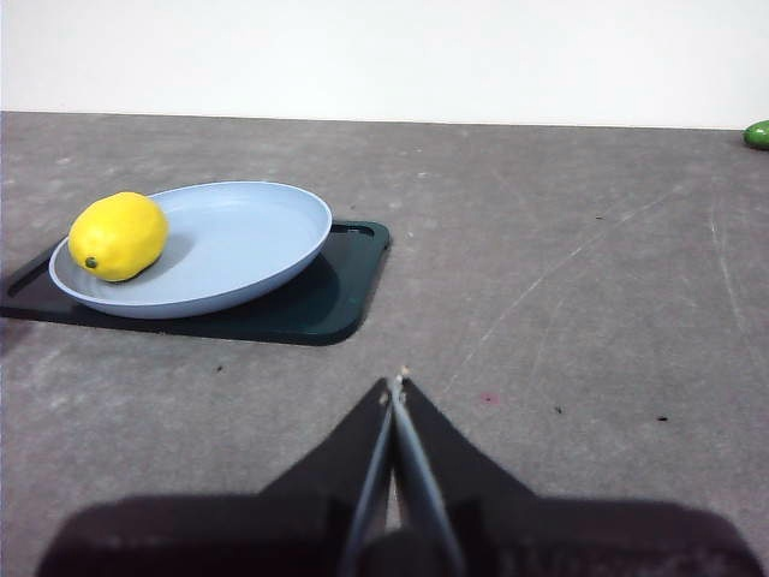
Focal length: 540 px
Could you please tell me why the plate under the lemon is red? It isn't red; it's light blue.
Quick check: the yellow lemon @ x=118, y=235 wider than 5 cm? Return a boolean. True
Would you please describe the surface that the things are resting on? They are on a flat, dark grey surface with some scratches and small marks.
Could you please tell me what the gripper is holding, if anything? The gripper does not appear to be holding anything.
